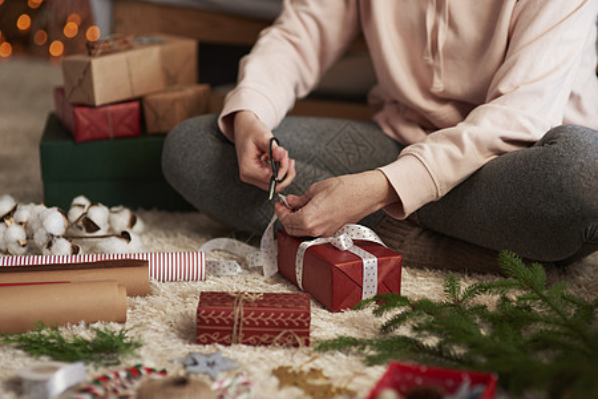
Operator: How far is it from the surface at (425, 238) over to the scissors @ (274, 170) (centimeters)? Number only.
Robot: 27.3
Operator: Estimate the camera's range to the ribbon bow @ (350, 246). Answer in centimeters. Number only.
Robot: 154.2
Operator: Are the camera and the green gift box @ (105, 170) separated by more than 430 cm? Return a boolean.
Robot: false
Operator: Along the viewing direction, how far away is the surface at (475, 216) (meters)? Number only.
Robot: 1.614
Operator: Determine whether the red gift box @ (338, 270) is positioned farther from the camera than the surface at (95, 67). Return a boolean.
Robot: false
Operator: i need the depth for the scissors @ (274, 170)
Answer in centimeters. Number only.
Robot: 159.6
